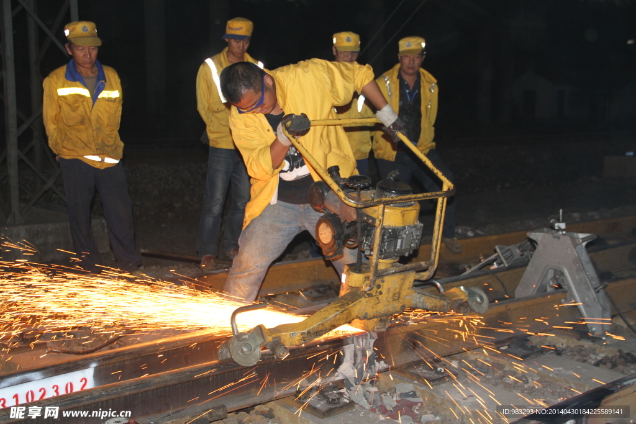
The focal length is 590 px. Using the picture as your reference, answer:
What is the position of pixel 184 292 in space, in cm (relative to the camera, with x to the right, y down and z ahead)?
(-103, 62, 454)

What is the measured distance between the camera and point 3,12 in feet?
19.2

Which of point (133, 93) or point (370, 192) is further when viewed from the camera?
point (133, 93)

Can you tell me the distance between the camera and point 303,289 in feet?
16.8

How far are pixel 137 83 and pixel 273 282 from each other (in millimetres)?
20143

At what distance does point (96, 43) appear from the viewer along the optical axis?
494cm

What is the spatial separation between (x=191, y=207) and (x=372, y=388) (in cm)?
641

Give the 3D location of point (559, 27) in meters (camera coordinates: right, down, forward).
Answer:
(13.77, -10.50, 33.44)

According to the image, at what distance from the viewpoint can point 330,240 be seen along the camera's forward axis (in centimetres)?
313

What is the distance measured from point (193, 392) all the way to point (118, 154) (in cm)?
288

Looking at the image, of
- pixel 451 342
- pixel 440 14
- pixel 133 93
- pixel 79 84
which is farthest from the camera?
pixel 440 14

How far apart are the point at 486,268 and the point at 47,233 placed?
15.1 ft

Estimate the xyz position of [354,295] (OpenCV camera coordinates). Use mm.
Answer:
(195, 447, 3156)

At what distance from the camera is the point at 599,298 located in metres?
4.50

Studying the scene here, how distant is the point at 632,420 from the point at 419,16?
27.5 meters

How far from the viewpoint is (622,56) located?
3591cm

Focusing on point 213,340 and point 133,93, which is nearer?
point 213,340

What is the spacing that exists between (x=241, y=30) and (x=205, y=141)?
111 centimetres

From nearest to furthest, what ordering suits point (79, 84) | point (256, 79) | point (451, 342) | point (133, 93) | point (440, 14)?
point (256, 79) < point (451, 342) < point (79, 84) < point (133, 93) < point (440, 14)

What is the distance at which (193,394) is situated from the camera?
311cm

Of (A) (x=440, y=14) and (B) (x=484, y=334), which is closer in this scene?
(B) (x=484, y=334)

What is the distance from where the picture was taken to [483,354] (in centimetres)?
416

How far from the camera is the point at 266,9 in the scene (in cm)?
2656
